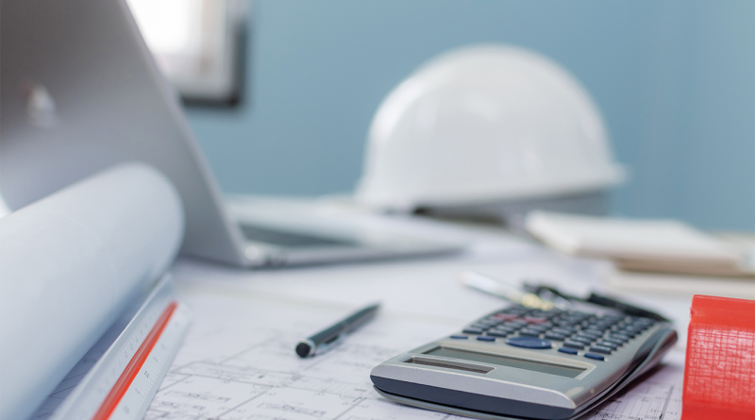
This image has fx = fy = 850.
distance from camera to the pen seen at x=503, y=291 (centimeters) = 54.8
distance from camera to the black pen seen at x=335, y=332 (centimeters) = 43.2
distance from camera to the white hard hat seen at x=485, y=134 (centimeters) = 90.5
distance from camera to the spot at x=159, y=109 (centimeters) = 50.3
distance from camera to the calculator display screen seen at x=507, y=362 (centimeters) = 36.3
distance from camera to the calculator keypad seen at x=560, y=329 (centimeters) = 40.9
